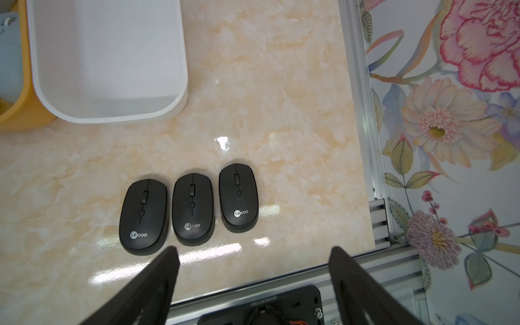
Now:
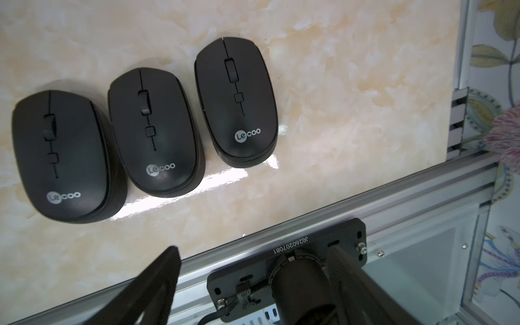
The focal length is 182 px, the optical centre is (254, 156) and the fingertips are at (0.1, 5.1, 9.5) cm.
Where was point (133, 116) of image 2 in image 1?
[185, 196]
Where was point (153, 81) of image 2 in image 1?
[198, 180]
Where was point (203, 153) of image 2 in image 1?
[215, 221]
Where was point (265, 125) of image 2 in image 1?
[251, 208]
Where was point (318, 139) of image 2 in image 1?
[284, 221]
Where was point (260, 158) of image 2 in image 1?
[247, 228]
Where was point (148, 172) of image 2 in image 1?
[185, 227]
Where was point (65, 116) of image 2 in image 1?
[153, 192]
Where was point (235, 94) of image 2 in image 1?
[237, 191]
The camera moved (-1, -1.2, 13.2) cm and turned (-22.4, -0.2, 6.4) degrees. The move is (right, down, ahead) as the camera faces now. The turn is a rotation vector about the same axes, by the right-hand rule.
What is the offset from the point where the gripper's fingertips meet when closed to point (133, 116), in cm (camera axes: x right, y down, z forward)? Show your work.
Match in image 1: (185, 196)
Lens distortion: small
Corrected for the turn = (185, 196) rotated by (22.4, 0.2, -6.4) degrees = (188, 131)
Parallax in x = 188 - 133 = 55 px
Pixels from centre = 188 - 254 = -66 px
Depth = (focal length · move right - pixels from centre · move ahead) / parallax = (182 · (-1) - (-66) · 13.2) / 55 = (-182 - (-871.2)) / 55 = 689.2 / 55 = 12.5 cm
Right of the camera ≈ -8.3 cm
Down from the camera ≈ -2.5 cm
Offset = (right, down, depth) - fingertips = (-8.3, -2.5, 12.5) - (0.1, 5.1, 9.5) = (-8.4, -7.6, 3.0) cm
Between the fingers? no
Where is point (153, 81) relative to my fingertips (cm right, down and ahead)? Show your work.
Match in image 1: (198, 180)
Lens distortion: small
Corrected for the turn = (198, 180) rotated by (22.4, 0.2, -6.4) degrees = (197, 114)
Parallax in x = 197 - 153 = 44 px
Pixels from centre = 197 - 254 = -57 px
Depth = (focal length · move right - pixels from centre · move ahead) / parallax = (182 · (-1) - (-57) · 13.2) / 44 = (-182 - (-752.4)) / 44 = 570.4 / 44 = 13.0 cm
Right of the camera ≈ -7.2 cm
Down from the camera ≈ -5.0 cm
Offset = (right, down, depth) - fingertips = (-7.2, -5.0, 13.0) - (0.1, 5.1, 9.5) = (-7.3, -10.1, 3.5) cm
Between the fingers? no
